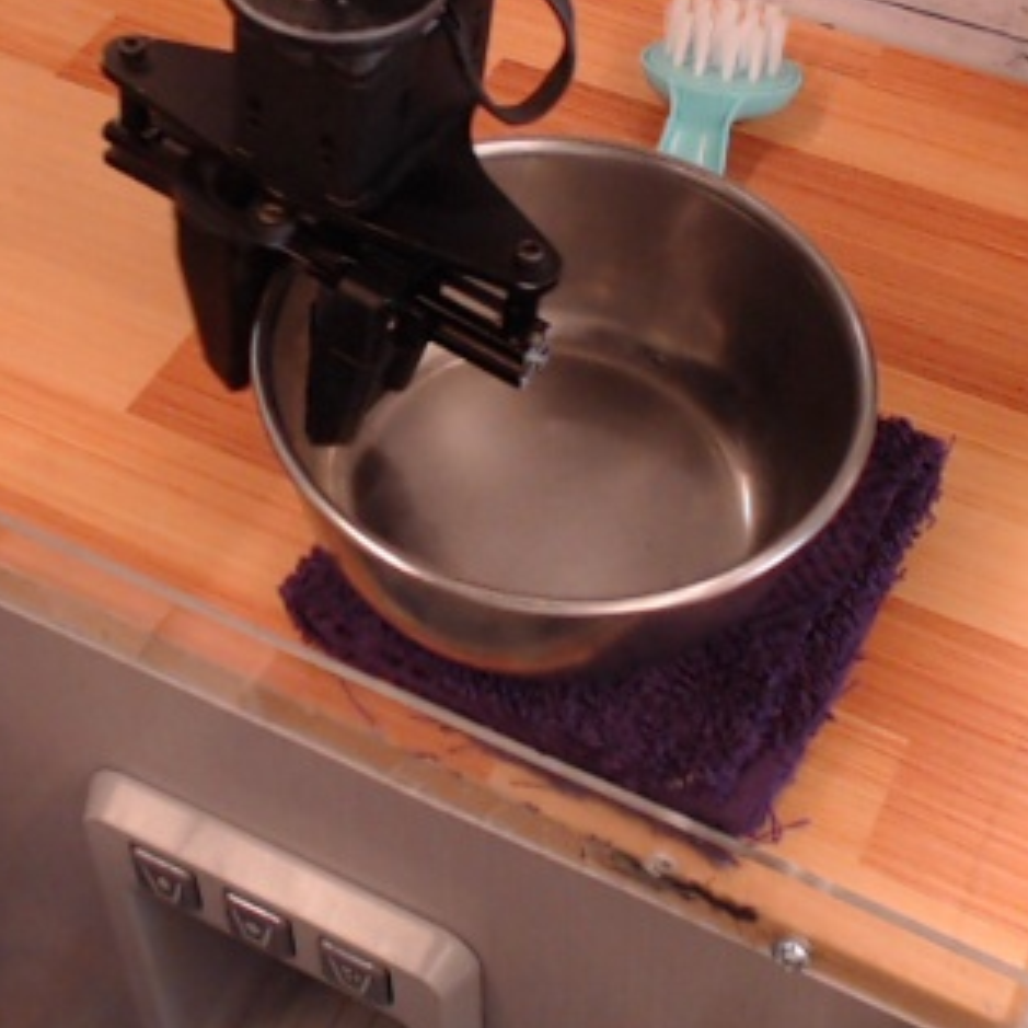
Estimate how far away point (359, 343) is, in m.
0.382
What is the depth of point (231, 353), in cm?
41.7
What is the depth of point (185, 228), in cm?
39.3
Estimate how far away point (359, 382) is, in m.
0.390
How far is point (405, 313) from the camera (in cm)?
38.5
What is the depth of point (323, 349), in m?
0.390
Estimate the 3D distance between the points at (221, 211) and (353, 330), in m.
0.036
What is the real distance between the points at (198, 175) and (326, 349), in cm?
4.2
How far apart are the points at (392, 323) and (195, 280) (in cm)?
4.6
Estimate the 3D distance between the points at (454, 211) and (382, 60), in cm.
3.5
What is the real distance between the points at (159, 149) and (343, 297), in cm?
5.4
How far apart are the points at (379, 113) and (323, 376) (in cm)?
6.3
